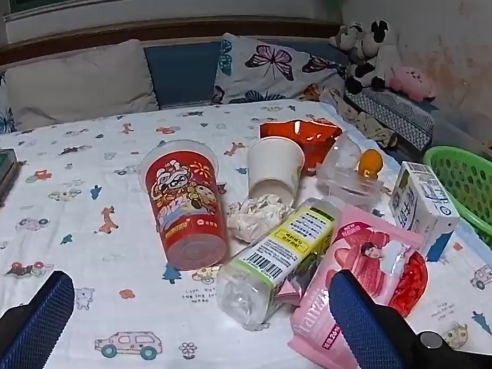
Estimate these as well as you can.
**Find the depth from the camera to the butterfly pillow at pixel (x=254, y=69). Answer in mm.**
1287 mm.

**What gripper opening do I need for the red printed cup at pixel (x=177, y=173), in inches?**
2.5 in.

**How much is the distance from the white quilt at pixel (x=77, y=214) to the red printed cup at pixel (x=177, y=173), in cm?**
16.1 cm.

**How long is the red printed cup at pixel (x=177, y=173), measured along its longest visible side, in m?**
0.135 m.

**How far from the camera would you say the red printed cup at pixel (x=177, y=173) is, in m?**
0.321 m.

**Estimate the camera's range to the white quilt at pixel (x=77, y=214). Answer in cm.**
39.6 cm.

